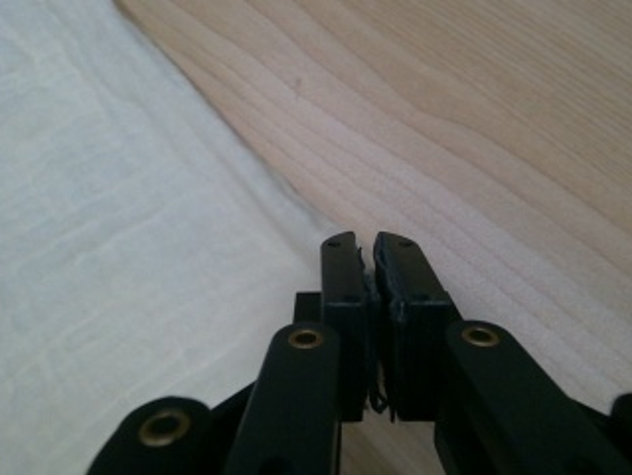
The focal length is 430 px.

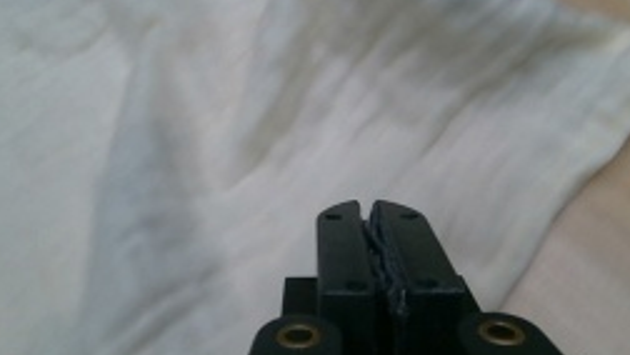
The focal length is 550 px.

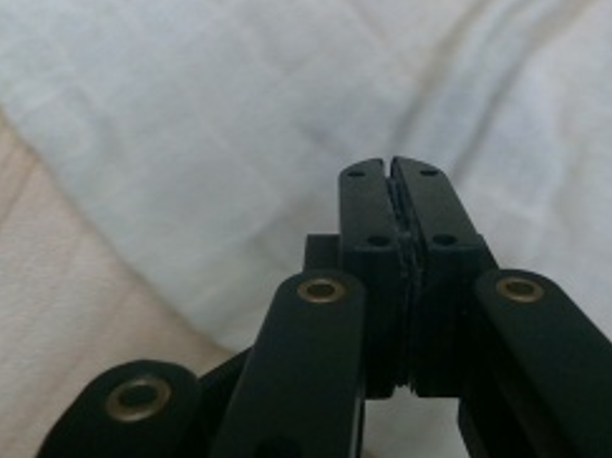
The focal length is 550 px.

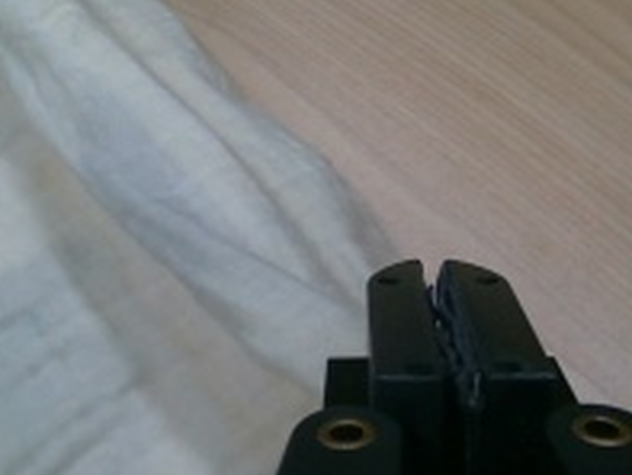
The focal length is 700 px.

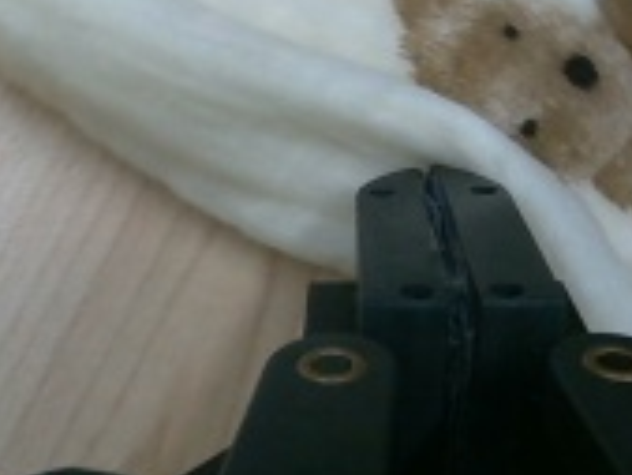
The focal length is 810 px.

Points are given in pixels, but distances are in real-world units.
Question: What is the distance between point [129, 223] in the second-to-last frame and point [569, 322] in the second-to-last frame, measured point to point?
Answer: Around 11.6 centimeters.

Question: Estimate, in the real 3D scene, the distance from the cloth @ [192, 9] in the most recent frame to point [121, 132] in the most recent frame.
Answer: Around 1.7 centimeters.

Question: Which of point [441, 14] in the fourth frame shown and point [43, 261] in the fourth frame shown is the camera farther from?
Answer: Point [441, 14] in the fourth frame shown.

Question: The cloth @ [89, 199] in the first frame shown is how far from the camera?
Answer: Around 13.4 centimeters.

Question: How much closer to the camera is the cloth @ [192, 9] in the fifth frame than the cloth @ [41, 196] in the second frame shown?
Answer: 6.3 centimeters.

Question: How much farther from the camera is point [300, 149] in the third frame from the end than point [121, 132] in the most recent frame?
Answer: 2.3 centimeters.

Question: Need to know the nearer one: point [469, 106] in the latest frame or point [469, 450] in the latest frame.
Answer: Point [469, 450] in the latest frame.

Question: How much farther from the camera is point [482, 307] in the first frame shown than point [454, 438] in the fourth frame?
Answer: 3.4 centimeters.

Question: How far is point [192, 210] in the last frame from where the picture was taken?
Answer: Around 10.6 centimeters.

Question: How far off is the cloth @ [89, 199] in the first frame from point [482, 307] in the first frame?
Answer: Around 12.0 centimeters.

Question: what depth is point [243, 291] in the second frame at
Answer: Around 14.5 centimeters.

